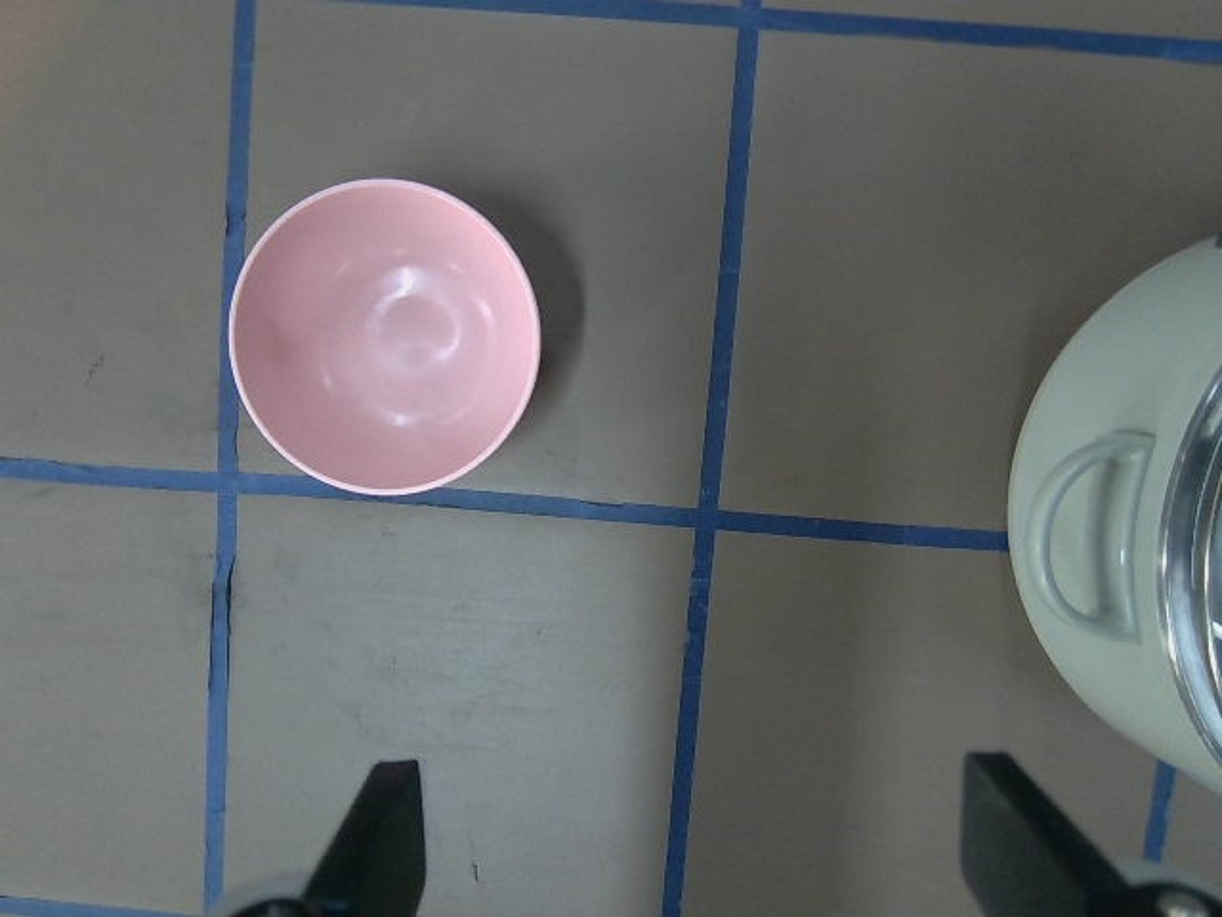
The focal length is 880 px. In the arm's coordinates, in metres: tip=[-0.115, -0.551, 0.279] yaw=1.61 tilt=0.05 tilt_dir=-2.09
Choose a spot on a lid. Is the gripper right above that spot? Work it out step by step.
Lid: pixel (1190, 543)
Where the gripper would land: (664, 531)
Gap right in the image ≈ 0.171 m
Gap up in the image ≈ 0.018 m
Image right, in the arm's axes = (cos(yaw), sin(yaw)) = (cos(1.61), sin(1.61)) = (-0.039, 0.999)
Image up, in the arm's axes = (-sin(yaw), cos(yaw)) = (-0.999, -0.039)
Move = gap right × image right + gap up × image up = 0.171 × (-0.039, 0.999) + 0.018 × (-0.999, -0.039) = (-0.025, 0.170) m
Target = tip + move = (-0.115, -0.551) + (-0.025, 0.170) = (-0.140, -0.381) m
Distance to move = √((-0.025)² + 0.170²) = 0.172 m
Lined up (within 0.02 m)? 0.172 ≥ 0.02, so no
